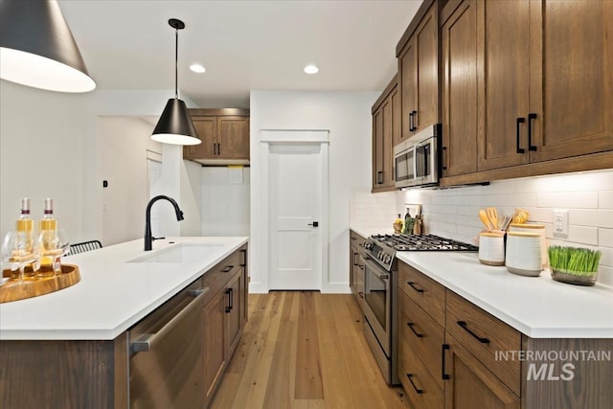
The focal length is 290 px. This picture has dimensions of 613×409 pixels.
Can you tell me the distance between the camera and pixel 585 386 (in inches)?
32.1

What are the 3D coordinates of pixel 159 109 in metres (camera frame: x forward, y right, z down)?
(4.02, -2.01, -1.29)

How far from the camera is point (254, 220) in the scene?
3965 millimetres

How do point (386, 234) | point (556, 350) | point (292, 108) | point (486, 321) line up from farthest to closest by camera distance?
point (292, 108) → point (386, 234) → point (486, 321) → point (556, 350)

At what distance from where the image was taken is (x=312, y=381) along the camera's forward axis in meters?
2.07

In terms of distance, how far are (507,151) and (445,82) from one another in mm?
753

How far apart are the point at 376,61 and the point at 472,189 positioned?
182cm

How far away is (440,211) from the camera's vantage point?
107 inches

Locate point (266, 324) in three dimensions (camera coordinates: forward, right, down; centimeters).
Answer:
(301, -41, 122)

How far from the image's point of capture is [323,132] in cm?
400

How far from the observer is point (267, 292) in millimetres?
3986

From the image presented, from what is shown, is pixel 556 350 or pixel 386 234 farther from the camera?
pixel 386 234

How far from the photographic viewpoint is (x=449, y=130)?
1.83 metres

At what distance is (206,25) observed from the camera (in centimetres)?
254

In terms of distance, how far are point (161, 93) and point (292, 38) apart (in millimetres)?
2260

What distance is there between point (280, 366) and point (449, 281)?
1.59 metres

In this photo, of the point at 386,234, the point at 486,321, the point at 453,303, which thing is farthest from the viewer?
the point at 386,234

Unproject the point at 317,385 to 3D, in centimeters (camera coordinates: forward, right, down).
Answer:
(203, 8, 125)

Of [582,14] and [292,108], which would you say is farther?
[292,108]

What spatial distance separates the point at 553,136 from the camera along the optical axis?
107 centimetres

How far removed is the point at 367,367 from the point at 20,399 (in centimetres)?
202

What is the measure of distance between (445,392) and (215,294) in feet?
4.22

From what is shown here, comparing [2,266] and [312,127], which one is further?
[312,127]
